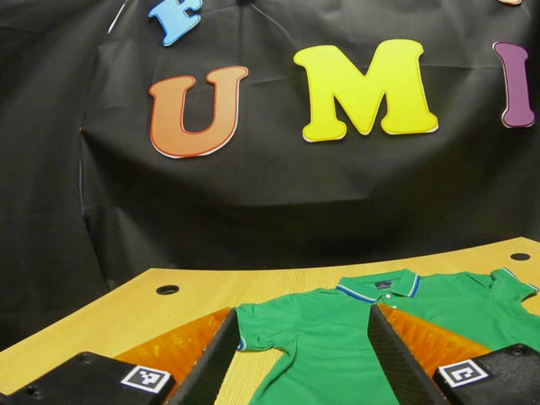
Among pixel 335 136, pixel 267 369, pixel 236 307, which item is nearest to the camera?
pixel 267 369

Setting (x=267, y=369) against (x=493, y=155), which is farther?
(x=493, y=155)

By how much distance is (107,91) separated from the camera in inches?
25.18

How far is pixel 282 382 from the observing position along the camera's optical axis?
22.2cm

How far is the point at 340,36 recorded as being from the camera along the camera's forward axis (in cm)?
50.1

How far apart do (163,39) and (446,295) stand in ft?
3.499

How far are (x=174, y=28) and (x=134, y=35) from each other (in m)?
0.192

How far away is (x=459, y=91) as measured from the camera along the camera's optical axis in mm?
453

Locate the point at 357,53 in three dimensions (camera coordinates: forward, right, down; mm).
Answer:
(500, 206, -429)

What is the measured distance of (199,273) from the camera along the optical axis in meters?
0.605

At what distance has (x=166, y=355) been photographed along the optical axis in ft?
0.269

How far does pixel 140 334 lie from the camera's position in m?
0.326

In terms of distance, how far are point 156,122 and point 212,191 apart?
0.928ft

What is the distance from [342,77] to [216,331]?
0.616m

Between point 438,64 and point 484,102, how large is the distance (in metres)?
0.175

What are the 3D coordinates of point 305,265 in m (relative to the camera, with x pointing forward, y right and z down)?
(0.611, 0.085, 0.181)

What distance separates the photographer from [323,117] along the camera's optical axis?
21.24 inches

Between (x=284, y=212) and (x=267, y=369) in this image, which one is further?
(x=284, y=212)

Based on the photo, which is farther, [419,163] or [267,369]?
[419,163]

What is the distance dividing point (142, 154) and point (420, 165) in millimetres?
726

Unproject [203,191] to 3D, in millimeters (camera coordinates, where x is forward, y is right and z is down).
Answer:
(618, -169, -31)

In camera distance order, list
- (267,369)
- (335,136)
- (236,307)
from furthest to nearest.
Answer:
(335,136) → (236,307) → (267,369)

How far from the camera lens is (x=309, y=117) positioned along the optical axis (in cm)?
55.0
